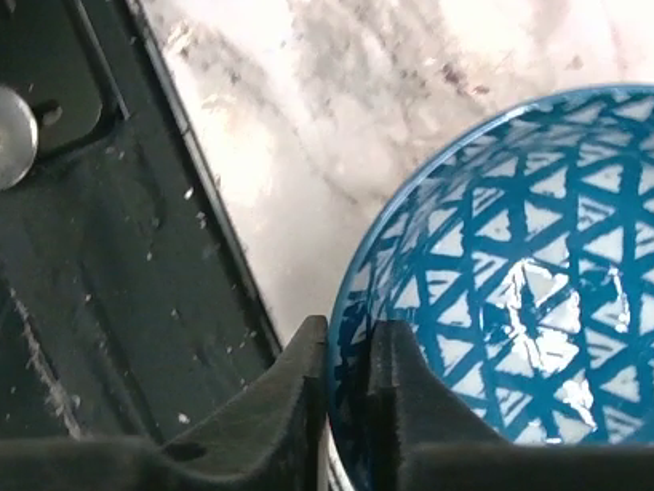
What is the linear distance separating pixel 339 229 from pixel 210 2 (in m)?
0.073

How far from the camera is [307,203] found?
0.603 feet

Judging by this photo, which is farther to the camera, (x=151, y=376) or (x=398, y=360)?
(x=151, y=376)

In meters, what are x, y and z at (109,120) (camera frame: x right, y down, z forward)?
(-0.061, -0.035, 0.185)

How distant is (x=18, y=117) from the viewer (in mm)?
182

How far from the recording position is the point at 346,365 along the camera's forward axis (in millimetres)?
132

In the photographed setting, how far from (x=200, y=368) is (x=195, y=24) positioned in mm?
100

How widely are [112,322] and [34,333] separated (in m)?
0.024

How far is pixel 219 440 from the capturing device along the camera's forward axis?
79 millimetres

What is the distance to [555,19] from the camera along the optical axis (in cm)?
17.1

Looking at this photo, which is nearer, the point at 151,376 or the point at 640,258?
the point at 640,258

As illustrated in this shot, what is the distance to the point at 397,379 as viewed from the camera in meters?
0.101

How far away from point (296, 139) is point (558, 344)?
94mm

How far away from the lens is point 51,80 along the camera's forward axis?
0.181 m

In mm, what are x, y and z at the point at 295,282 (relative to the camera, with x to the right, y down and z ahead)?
(-9, 11, 187)

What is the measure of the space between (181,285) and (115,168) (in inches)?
1.52

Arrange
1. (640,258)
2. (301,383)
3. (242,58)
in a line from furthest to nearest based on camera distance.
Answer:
1. (242,58)
2. (640,258)
3. (301,383)

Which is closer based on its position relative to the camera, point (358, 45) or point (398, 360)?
point (398, 360)

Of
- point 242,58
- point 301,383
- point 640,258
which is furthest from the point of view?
point 242,58

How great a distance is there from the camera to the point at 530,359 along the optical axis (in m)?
0.171

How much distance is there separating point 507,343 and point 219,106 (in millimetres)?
105

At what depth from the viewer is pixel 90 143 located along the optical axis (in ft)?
0.613

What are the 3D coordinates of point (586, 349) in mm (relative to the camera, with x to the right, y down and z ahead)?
(72, 29, 169)
